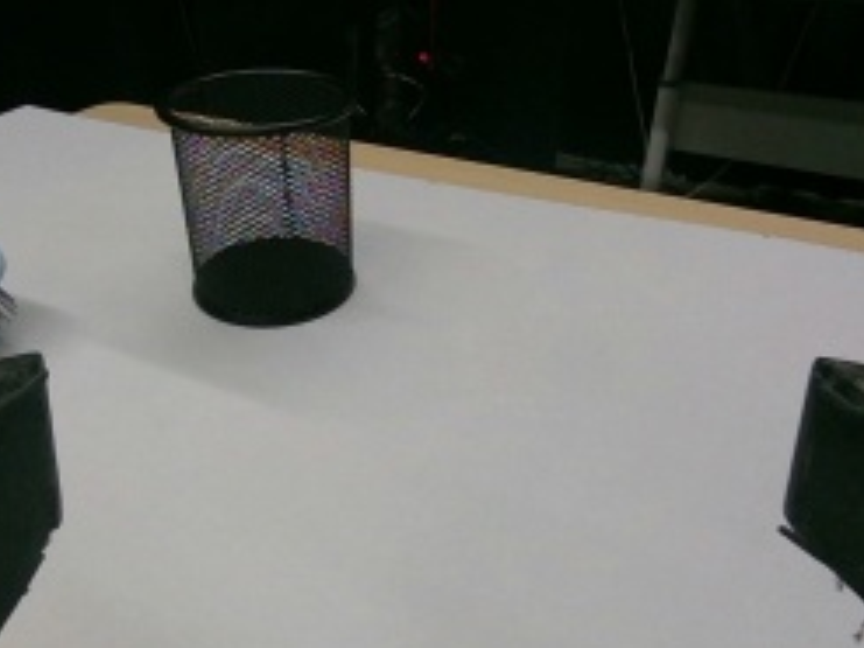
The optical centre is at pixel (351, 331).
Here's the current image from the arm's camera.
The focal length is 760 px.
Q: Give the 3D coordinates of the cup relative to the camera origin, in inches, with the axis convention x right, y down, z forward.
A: (-1.4, -2.2, 12.8)
